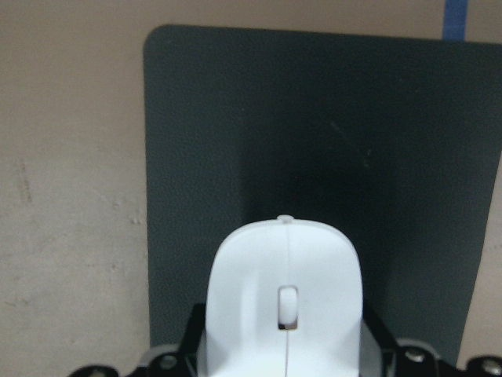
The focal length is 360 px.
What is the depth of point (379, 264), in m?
0.179
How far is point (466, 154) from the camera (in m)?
0.167
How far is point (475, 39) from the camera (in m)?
0.155
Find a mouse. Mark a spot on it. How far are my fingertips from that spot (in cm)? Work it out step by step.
Where the fingertips would meet: pixel (280, 322), depth ≈ 16.0 cm
Mouse: pixel (285, 302), depth ≈ 13.3 cm
Ahead = object depth - fingertip depth = 13.3 - 16.0 = -2.7 cm
Right of the fingertips ≈ 0.0 cm
Down from the fingertips ≈ -1.7 cm
Total distance = √(ahead² + right² + down²) = √((-2.7)² + 0.0² + (-1.7)²) = 3.2 cm
